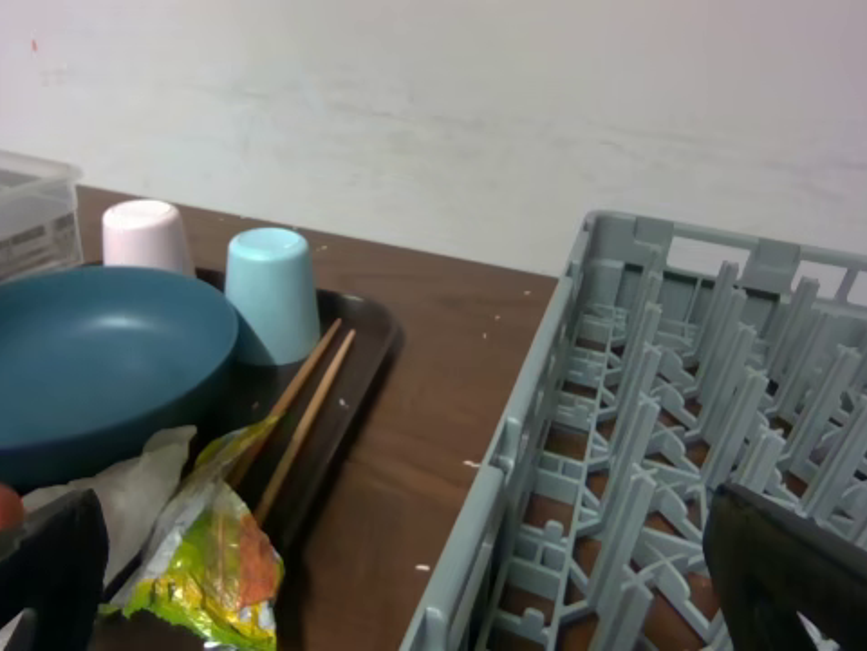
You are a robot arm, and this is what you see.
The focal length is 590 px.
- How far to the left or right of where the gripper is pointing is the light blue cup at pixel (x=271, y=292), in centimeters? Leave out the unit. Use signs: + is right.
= -9.7
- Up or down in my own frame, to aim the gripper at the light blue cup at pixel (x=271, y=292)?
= down
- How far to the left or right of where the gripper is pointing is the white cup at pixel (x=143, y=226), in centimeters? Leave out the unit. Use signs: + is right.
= -20.2
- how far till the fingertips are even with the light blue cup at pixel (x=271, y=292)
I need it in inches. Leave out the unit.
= 12.1
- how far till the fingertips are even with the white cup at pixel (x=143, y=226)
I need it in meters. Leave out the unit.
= 0.356
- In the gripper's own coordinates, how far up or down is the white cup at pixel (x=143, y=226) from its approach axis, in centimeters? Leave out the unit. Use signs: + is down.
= 4.5
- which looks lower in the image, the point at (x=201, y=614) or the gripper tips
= the point at (x=201, y=614)
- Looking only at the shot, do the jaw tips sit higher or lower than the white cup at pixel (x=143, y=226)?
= lower
